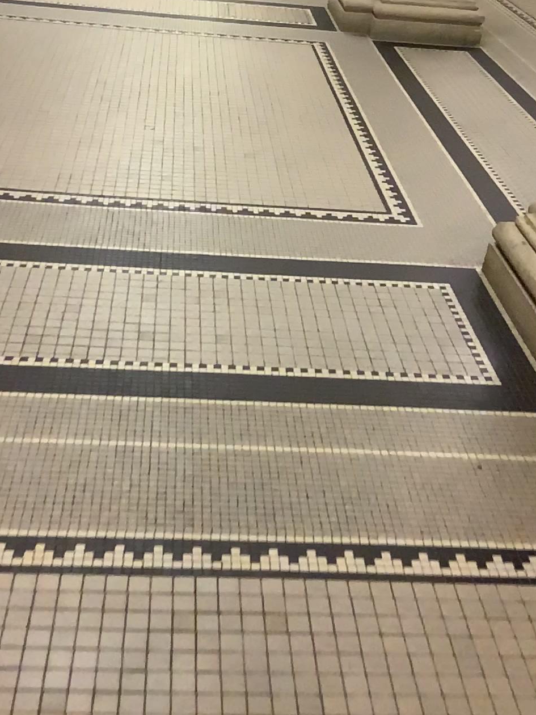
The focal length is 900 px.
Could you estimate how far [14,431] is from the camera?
7.04 ft

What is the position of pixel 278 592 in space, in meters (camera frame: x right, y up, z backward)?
(0.02, -0.47, -1.83)

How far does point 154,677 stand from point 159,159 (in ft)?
8.16

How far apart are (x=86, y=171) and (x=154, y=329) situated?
119 cm

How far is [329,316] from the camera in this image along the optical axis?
2755mm

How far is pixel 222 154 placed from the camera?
3.80m

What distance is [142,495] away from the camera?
2016mm

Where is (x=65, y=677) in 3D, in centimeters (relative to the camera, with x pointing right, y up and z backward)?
(-36, -56, -161)

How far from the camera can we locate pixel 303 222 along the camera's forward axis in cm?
331

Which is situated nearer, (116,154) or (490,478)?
(490,478)

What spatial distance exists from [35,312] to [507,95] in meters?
3.28

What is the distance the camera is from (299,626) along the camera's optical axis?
5.79ft

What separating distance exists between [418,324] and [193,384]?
787mm

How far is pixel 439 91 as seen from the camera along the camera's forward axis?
15.9 feet

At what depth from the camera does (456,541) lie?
6.58ft

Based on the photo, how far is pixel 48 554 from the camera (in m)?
1.84

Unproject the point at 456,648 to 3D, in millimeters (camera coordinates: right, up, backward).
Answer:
(359, -552, -1762)

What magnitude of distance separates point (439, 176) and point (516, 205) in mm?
345

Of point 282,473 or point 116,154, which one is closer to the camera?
point 282,473

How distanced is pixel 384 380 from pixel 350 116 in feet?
7.36
